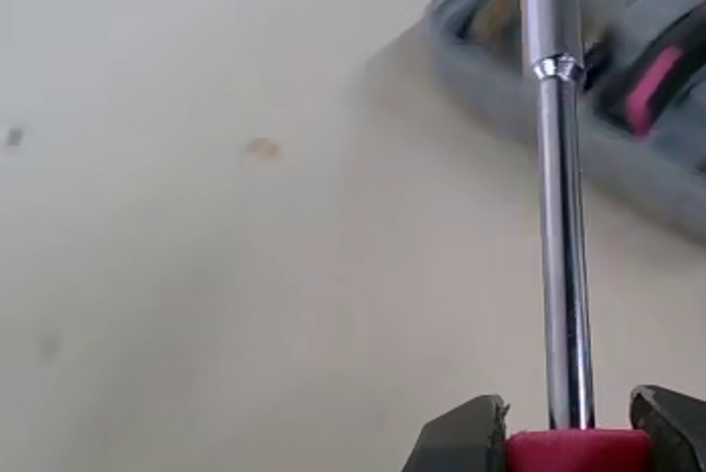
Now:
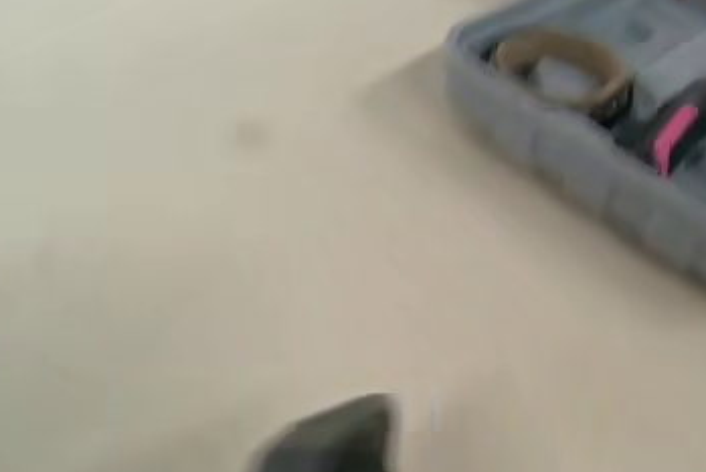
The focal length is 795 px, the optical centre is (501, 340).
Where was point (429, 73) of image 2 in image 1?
[419, 47]
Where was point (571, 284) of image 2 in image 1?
hidden
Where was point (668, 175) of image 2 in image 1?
[644, 133]
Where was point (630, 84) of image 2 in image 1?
[607, 35]
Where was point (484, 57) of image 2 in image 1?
[460, 34]
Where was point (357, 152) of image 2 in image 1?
[354, 146]
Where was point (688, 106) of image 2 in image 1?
[669, 49]
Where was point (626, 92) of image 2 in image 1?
[603, 45]
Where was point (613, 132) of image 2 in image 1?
[594, 89]
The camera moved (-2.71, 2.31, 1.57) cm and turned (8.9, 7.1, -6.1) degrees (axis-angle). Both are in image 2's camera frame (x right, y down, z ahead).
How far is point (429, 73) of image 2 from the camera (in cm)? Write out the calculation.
In image 1: (419, 47)
Lens distortion: small
Without the rotation = (419, 47) rotated by (-8.9, -7.1, 6.1) degrees = (348, 165)
Disparity in y = 165 - 73 = 92 px
Pixels from centre = 165 - 340 = -175 px
Depth = (focal length * move down - pixels from centre * move ahead) / disparity = (795 * 2.31 - (-175) * 1.57) / 92 = (1836.45 - (-274.75)) / 92 = 2111.2 / 92 = 22.9 cm
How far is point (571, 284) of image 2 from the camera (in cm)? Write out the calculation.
In image 1: hidden, so can't triangulate
Depth by eye ≈ 19.2 cm
